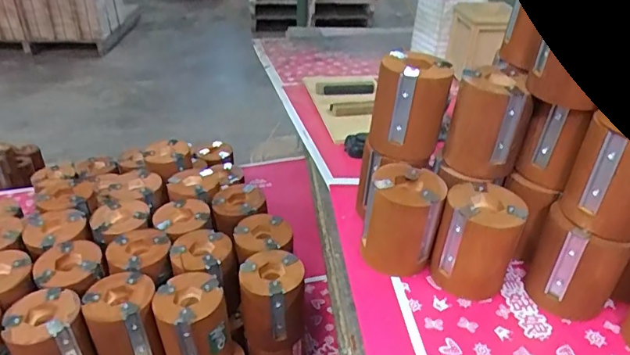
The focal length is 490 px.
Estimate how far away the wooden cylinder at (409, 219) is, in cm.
53.9
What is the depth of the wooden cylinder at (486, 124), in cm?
52.8
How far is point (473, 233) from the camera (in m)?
0.477
